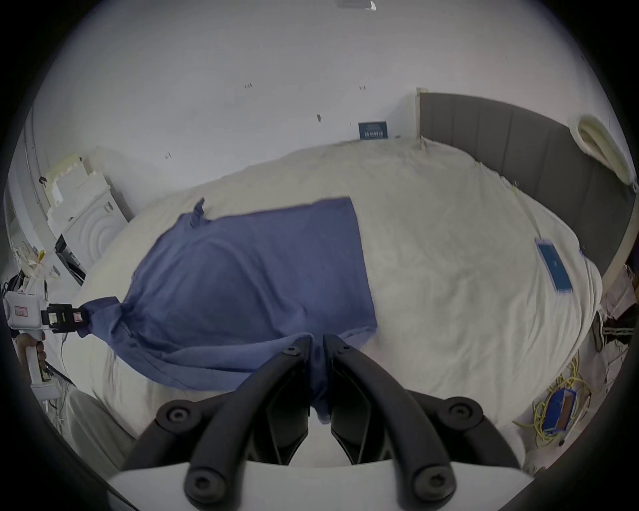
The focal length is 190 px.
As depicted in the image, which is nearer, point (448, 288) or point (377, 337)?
point (377, 337)

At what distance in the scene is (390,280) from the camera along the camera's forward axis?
0.921 feet

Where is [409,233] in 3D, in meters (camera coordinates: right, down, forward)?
(0.174, -0.044, 0.342)

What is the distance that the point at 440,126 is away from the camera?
2.140 feet

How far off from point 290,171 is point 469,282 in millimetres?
695

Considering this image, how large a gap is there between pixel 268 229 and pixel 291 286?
0.572ft

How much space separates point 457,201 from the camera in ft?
1.25

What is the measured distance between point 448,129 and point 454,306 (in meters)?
0.85

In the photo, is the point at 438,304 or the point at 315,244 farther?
the point at 315,244

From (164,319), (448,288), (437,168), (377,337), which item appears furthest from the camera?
(437,168)

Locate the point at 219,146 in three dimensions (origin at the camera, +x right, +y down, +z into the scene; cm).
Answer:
(-59.2, -64.8, 89.4)

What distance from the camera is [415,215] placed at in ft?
1.23

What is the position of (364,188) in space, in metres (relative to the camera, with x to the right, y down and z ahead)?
(0.121, -0.185, 0.489)

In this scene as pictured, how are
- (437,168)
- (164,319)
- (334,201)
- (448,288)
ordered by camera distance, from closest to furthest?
(448,288), (164,319), (334,201), (437,168)

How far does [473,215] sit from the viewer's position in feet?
1.10

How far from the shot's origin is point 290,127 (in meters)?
0.89

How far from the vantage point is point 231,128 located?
839 mm

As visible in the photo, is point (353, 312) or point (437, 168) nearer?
point (353, 312)

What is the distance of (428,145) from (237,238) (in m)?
0.87

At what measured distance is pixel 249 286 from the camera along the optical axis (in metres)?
0.31

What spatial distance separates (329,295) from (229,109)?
1118 mm

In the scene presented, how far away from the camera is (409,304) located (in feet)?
0.81

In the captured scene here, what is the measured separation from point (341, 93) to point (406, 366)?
1.18 metres
